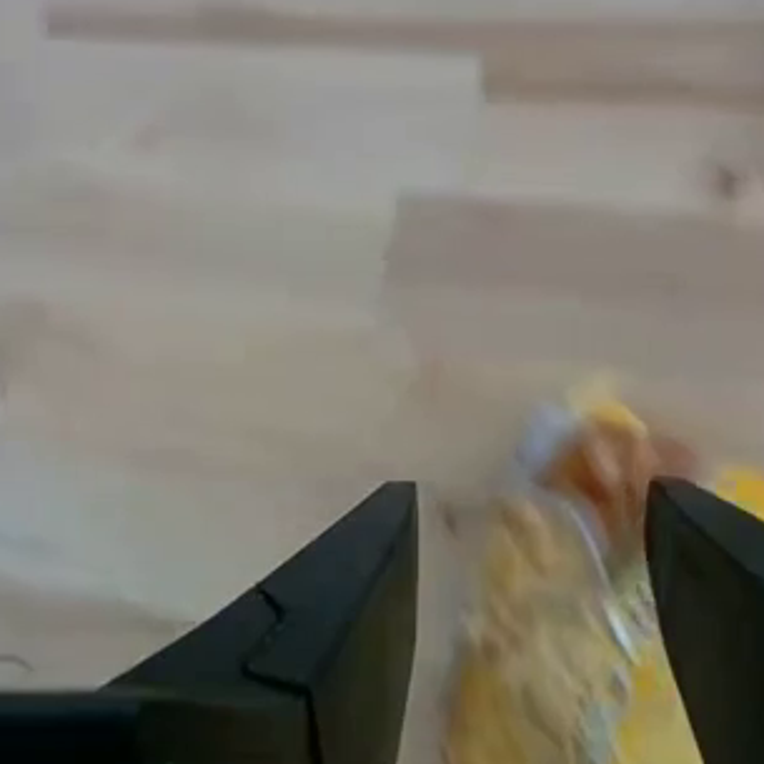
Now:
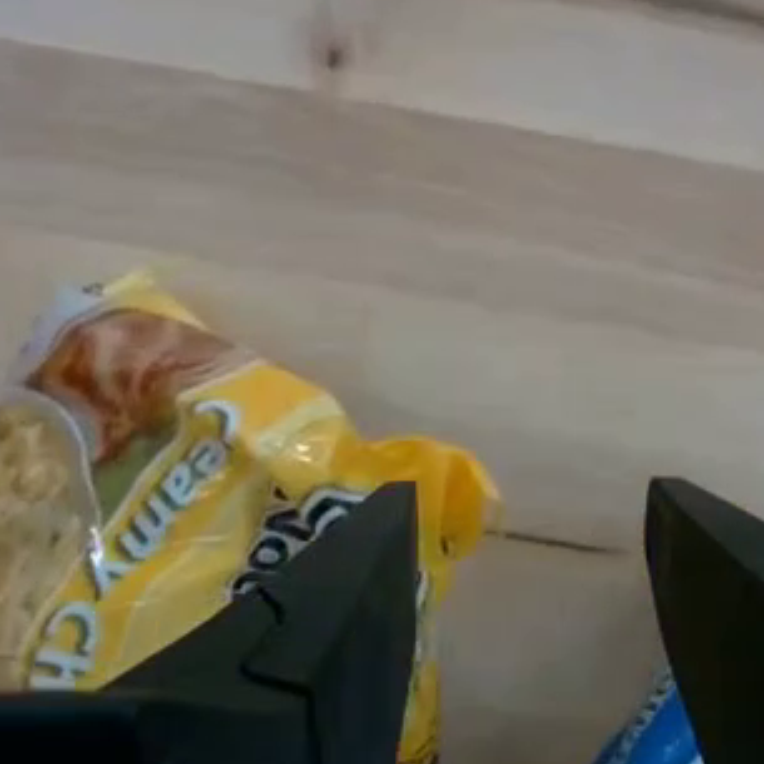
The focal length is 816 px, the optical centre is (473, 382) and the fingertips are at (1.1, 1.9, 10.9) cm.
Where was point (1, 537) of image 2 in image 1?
[526, 605]
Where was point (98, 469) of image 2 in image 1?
[607, 556]
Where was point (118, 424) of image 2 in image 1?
[620, 519]
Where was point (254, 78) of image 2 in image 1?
[660, 210]
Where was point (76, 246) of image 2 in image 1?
[526, 362]
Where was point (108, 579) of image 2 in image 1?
[632, 646]
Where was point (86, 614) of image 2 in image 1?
[612, 672]
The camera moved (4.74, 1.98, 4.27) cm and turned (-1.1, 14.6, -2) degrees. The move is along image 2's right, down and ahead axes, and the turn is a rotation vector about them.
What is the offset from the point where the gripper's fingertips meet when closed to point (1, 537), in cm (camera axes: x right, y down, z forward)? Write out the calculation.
Same point in image 1: (526, 605)
Lens distortion: small
Without the rotation = (526, 605) rotated by (1.1, -14.6, 2) degrees = (309, 590)
Shift in x = 309 − 1 = 308 px
Pixels from centre = 309 − 473 = -164 px
Depth = (focal length × move right − pixels from centre × move ahead) / shift = (816 × 4.74 − (-164) × 4.27) / 308 = (3867.84 − (-700.28)) / 308 = 4568.12 / 308 = 14.8 cm
Right of the camera = (x − centre x) × depth / focal length = (1 − 473) × 14.8 / 816 = -8.6 cm
Down from the camera = (y − centre y) × depth / focal length = (537 − 382) × 14.8 / 816 = 2.8 cm
From the fingertips = (right, down, depth) − fingertips = (-8.6, 2.8, 14.8) − (1.1, 1.9, 10.9) = (-9.7, 0.9, 3.9) cm
Between the fingers? no
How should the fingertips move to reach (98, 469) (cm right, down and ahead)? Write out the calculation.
Same point in image 1: (607, 556)
Lens distortion: small
Without the rotation = (607, 556) rotated by (1.1, -14.6, 2) degrees = (392, 539)
Shift in x = 392 − 98 = 294 px
Pixels from centre = 392 − 473 = -81 px
Depth = (focal length × move right − pixels from centre × move ahead) / shift = (816 × 4.74 − (-81) × 4.27) / 294 = (3867.84 − (-345.87)) / 294 = 4213.71 / 294 = 14.3 cm
Right of the camera = (x − centre x) × depth / focal length = (98 − 473) × 14.3 / 816 = -6.6 cm
Down from the camera = (y − centre y) × depth / focal length = (469 − 382) × 14.3 / 816 = 1.5 cm
From the fingertips = (right, down, depth) − fingertips = (-6.6, 1.5, 14.3) − (1.1, 1.9, 10.9) = (-7.7, -0.4, 3.4) cm
Between the fingers? no
